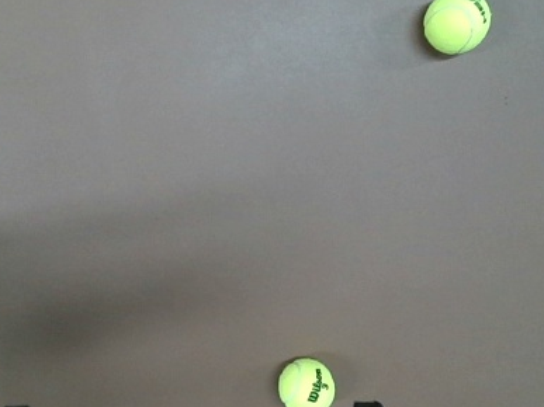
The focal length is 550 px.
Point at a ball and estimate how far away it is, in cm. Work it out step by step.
Position in the image: (458, 16)
Endpoints: (436, 0), (478, 42)
Size in pixels = sqrt((478 - 436)^2 + (42 - 0)^2) = 59 px
Physical size: about 6.3 cm
Depth = focal length * physical size / size in pixels = 550 * 6.3 / 59 = 58.7 cm
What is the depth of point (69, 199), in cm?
65.1
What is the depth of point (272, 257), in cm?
66.5
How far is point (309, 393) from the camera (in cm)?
63.4
